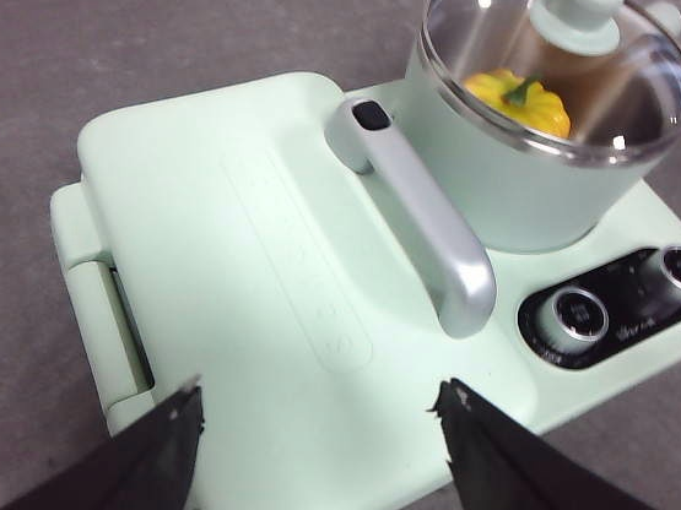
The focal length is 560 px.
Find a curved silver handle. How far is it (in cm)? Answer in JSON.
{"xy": [423, 228], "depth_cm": 26.2}
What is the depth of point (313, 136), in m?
0.33
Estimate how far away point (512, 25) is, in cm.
34.9
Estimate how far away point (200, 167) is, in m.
0.31
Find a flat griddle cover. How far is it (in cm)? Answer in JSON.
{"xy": [254, 278], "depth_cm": 27.6}
